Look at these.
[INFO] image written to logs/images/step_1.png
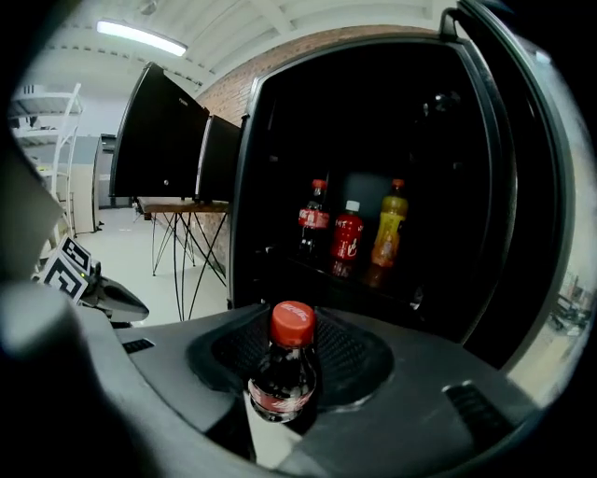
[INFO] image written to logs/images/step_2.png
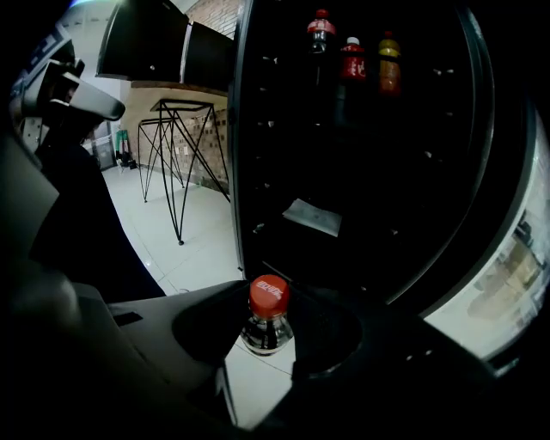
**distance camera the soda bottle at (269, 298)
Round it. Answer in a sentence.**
Its depth is about 0.08 m.

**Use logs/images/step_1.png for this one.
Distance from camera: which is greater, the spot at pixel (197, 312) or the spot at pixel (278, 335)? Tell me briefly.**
Looks like the spot at pixel (197, 312).

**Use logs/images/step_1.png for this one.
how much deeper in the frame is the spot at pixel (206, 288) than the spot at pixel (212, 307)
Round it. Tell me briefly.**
0.20 m farther.

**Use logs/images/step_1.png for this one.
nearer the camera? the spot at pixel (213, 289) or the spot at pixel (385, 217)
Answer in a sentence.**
The spot at pixel (385, 217) is closer.

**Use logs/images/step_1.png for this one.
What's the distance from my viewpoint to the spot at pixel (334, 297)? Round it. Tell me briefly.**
Approximately 0.24 m.

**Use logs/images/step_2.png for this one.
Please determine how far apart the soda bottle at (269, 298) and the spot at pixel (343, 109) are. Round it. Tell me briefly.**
Roughly 0.51 m in a straight line.

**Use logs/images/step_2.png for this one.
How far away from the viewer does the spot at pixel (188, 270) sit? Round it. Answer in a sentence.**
Its depth is about 0.51 m.

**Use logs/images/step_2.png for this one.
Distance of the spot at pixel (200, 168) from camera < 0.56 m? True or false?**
false

